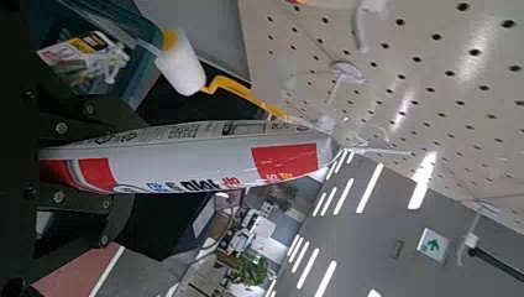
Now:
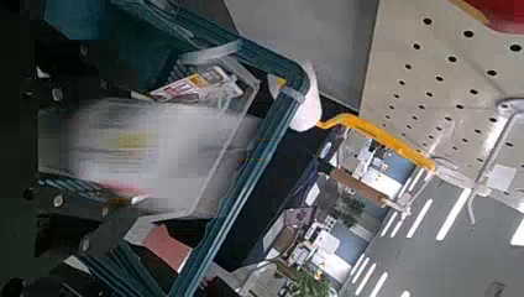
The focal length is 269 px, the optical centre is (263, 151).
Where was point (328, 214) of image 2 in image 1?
[264, 201]
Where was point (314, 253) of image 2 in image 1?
[252, 239]
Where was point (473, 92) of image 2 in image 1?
[316, 58]
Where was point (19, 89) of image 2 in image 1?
on the gripper
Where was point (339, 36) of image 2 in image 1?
[222, 13]
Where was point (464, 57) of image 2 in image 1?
[300, 28]
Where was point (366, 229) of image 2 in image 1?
[299, 211]
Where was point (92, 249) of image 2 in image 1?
on the gripper
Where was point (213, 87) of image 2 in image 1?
[99, 53]
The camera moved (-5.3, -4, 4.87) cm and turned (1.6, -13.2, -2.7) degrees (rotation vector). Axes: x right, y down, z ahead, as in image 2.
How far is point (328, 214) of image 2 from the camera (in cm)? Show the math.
Same point in image 1: (264, 201)
Lens distortion: small
With the camera's turn undone = (264, 201) rotated by (-1.6, 13.2, 2.7) degrees = (325, 212)
Shift in x = 325 − 328 = -3 px, too small to triangulate
Depth by eye ≈ 494.5 cm
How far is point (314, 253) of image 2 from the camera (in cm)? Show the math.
Same point in image 1: (252, 239)
Lens distortion: small
With the camera's turn undone = (252, 239) rotated by (-1.6, 13.2, 2.7) degrees = (310, 250)
Shift in x = 310 − 314 = -4 px, too small to triangulate
Depth by eye ≈ 481.4 cm
